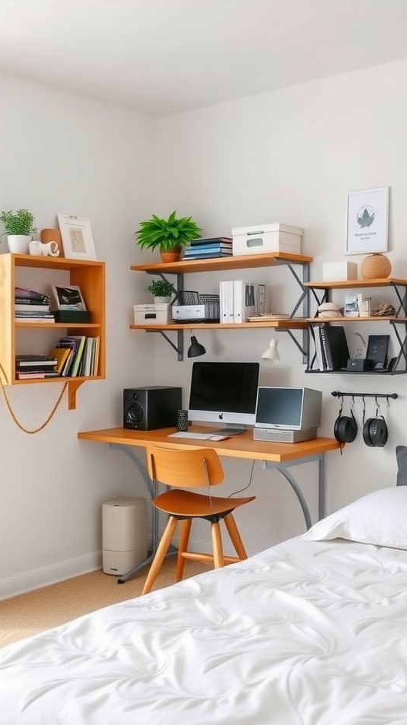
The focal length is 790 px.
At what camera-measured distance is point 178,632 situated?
7.09 feet

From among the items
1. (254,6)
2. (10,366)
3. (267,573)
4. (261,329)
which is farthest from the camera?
(261,329)

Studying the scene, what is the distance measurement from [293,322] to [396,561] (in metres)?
1.60

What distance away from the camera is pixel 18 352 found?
4.19 m

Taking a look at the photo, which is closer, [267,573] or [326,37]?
[267,573]

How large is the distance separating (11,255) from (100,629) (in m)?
2.18

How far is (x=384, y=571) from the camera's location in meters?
2.75

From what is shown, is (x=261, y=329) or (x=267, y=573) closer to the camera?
(x=267, y=573)

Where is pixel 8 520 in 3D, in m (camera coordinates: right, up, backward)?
(-1.04, -0.84, -4.19)

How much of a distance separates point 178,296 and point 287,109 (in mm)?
1253

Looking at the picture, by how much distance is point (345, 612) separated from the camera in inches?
91.8

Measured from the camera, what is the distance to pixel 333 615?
90.6 inches

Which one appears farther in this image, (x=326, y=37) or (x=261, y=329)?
(x=261, y=329)

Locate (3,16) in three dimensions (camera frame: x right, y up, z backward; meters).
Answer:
(-0.86, 1.49, -3.37)

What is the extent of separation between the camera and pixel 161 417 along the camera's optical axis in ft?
15.3

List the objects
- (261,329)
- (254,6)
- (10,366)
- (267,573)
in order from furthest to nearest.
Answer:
(261,329) > (10,366) > (254,6) > (267,573)

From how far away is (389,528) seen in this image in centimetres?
304

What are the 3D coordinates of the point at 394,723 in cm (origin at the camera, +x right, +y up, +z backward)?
(39, -74, -163)

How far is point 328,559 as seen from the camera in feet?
9.44

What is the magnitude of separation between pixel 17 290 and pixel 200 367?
1.17 metres

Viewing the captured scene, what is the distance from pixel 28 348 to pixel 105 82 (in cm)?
150

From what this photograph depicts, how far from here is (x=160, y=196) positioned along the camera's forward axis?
4.99 m

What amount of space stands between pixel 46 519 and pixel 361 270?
2185 mm
